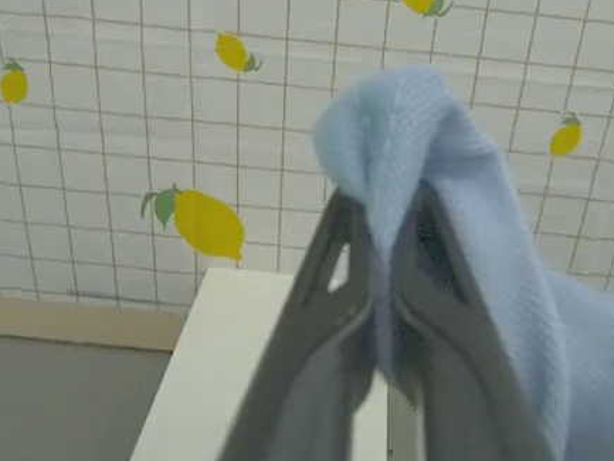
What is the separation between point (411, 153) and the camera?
91 mm

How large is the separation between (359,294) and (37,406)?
0.854 meters

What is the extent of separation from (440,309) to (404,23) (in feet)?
2.080

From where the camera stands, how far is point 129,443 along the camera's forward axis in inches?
32.11

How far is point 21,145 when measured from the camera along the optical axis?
0.781 meters

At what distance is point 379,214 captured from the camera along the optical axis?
8.9cm

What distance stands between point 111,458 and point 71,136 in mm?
354

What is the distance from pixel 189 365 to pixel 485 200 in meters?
0.657

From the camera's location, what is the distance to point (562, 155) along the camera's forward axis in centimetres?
73.0

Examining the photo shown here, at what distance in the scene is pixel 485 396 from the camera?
6.8 cm

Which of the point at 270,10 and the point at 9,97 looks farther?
the point at 9,97

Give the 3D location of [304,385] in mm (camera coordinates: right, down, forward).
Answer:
(0, 15, 72)

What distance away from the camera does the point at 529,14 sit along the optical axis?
0.653m

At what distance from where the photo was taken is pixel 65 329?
924 millimetres

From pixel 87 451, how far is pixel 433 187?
2.610 ft

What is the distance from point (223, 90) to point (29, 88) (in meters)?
0.207

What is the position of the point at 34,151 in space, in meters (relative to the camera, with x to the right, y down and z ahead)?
(-0.302, -0.090, 0.784)

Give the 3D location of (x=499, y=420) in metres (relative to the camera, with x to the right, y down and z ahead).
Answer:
(0.018, 0.018, 0.066)

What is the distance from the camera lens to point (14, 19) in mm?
701
